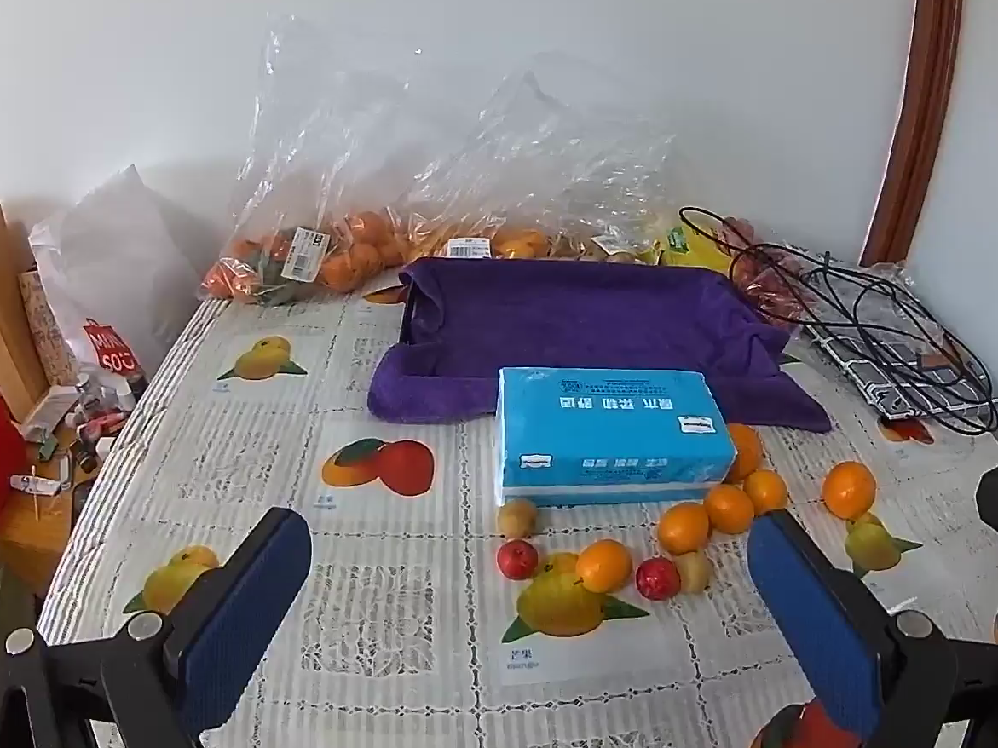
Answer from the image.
Query: In a list sorted by increasing x-coordinate, would an object exactly at the image centre come after or before the red apple-like fruit @ (660, 581)?
Result: Before
Query: Ranked by vertical place in the image, with rank 1 nearest the top edge, which of the red apple-like fruit @ (660, 581) or the blue tissue pack @ (579, 434) has the higher-numbered rank?
Result: The red apple-like fruit
Query: Reading the image from its top edge downward, does the red apple-like fruit @ (660, 581) come after the blue tissue pack @ (579, 434)?
Result: Yes
